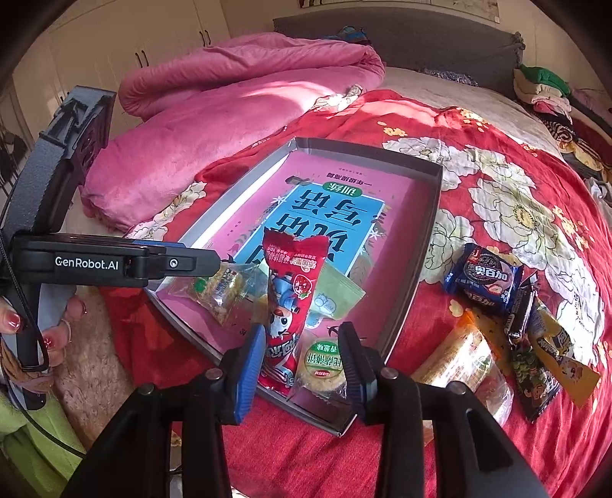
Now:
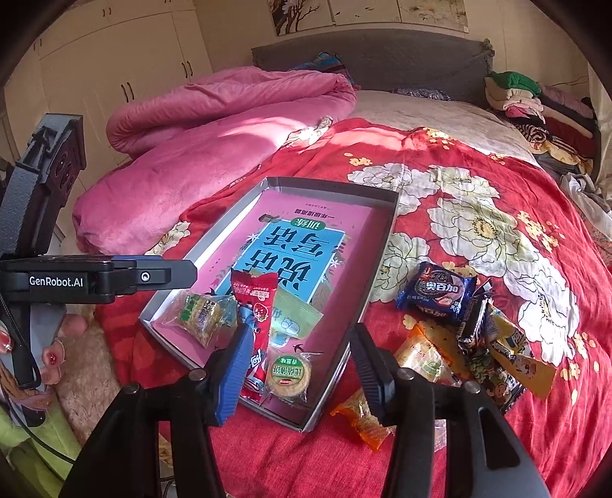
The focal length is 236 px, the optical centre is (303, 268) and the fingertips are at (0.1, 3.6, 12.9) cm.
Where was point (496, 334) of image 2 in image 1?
[543, 331]
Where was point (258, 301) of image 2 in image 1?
[300, 272]
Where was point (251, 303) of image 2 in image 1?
[291, 274]
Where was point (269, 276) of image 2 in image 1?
[317, 240]
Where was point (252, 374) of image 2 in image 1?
[282, 363]
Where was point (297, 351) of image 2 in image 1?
[332, 335]
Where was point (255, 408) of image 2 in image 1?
[279, 403]
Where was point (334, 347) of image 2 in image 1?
[378, 332]
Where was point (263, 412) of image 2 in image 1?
[289, 408]
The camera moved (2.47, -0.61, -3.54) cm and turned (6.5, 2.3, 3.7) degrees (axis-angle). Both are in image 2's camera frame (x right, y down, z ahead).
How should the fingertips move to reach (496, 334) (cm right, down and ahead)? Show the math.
In image 1: (543, 331)
Lens distortion: too large to triangulate
Depth ~ 14.2 cm
Right of the camera ~ 16.3 cm
Down from the camera ~ 5.6 cm
From the fingertips = (right, down, depth) - fingertips = (16.3, 5.6, 14.2) - (0.1, 3.6, 12.9) = (16.2, 2.0, 1.3) cm
Between the fingers? no
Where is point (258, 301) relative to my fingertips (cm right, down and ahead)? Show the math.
In image 1: (300, 272)
Lens distortion: small
With the camera's turn undone = (300, 272) rotated by (-6.5, -2.3, -3.7) degrees = (292, 299)
Parallax in x = 292 - 258 = 34 px
Pixels from centre = 292 - 303 = -11 px
Depth = (focal length * move right - pixels from centre * move ahead) / parallax = (236 * 2.47 - (-11) * (-3.54)) / 34 = (582.92 - 38.94) / 34 = 543.98 / 34 = 16.0 cm
Right of the camera = (x - centre x) * depth / focal length = (258 - 303) * 16.0 / 236 = -3.1 cm
Down from the camera = (y - centre y) * depth / focal length = (301 - 268) * 16.0 / 236 = 2.2 cm
From the fingertips = (right, down, depth) - fingertips = (-3.1, 2.2, 16.0) - (0.1, 3.6, 12.9) = (-3.2, -1.4, 3.1) cm
Between the fingers? no
